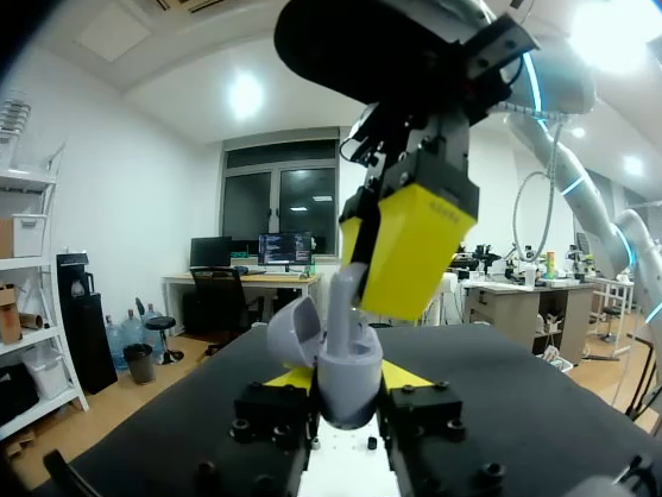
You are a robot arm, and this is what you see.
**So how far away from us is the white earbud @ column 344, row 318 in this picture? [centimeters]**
Close to 8.0 cm.

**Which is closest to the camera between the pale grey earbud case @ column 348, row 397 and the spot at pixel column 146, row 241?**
That's the pale grey earbud case @ column 348, row 397.

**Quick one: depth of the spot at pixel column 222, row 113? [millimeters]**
Its depth is about 2308 mm.

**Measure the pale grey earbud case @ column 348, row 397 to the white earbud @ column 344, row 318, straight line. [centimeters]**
approx 3.0 cm

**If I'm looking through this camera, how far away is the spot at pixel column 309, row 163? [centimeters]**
Its depth is about 304.2 cm.

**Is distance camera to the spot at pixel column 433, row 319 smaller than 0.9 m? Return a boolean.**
False

